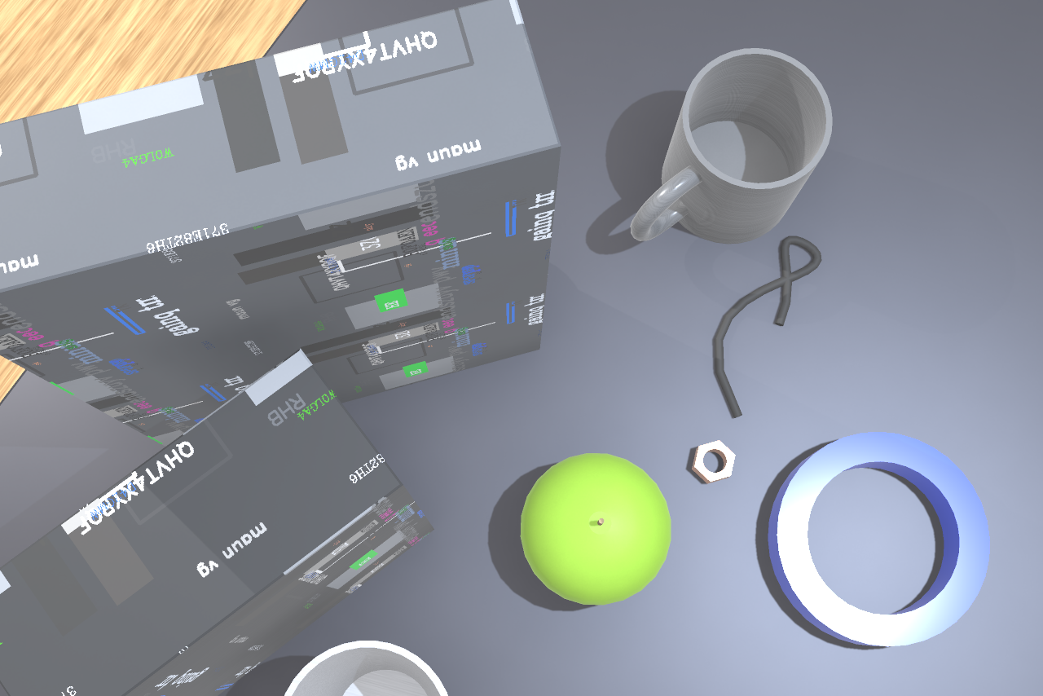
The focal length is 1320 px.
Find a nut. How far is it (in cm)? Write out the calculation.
Location: (723, 454)
Edges: (697, 447), (729, 476)
Span in pixels = sqrt((729 - 697)**2 + (476 - 447)**2) = 43 px
True span ~ 2.2 cm
Depth = focal length * true span / span in pixels = 1320 * 2.2 / 43 = 67.5 cm
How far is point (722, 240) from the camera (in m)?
0.708
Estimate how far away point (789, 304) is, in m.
0.703
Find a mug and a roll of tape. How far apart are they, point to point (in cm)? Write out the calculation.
Mug: at (745, 140), depth ~ 72.2 cm
Roll of tape: at (950, 511), depth ~ 66.3 cm
Difference across the image ~ 21.7 cm
Depth difference = 72.2 - 66.3 = 5.9 cm
Distance = sqrt(difference across the image**2 + depth difference**2) = sqrt(21.7**2 + 5.9**2) = 22.5 cm
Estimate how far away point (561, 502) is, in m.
0.619
